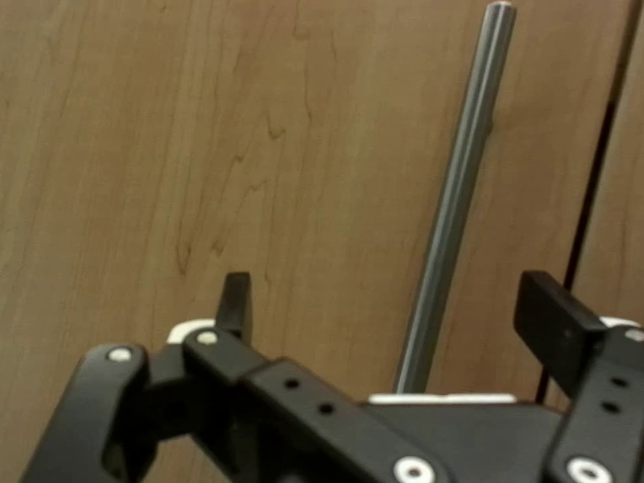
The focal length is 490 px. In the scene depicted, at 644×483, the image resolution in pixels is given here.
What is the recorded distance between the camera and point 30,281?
29.6cm

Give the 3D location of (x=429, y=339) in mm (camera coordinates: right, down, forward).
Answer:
(41, 38, 193)

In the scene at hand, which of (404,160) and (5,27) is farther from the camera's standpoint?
(5,27)

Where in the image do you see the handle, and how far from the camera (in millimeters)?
[453,202], 196 millimeters

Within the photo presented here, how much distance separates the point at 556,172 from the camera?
19.7cm

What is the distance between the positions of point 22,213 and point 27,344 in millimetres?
83

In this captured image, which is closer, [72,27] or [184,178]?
[184,178]

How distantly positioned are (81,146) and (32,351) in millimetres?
128

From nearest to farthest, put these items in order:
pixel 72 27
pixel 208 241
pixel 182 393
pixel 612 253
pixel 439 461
pixel 439 461, pixel 182 393, pixel 612 253, pixel 208 241, pixel 72 27

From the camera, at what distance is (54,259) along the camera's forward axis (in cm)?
29.0

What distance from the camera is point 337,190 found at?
22.7cm

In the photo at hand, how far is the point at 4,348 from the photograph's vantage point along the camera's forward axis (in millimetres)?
299

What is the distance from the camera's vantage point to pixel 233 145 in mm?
250

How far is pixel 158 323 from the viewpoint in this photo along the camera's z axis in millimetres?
257

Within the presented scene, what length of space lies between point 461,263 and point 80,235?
8.46 inches

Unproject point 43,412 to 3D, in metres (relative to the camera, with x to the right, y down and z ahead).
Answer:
(-0.165, 0.101, 0.282)

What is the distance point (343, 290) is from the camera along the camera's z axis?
0.726 feet

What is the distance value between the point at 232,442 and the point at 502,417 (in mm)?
53
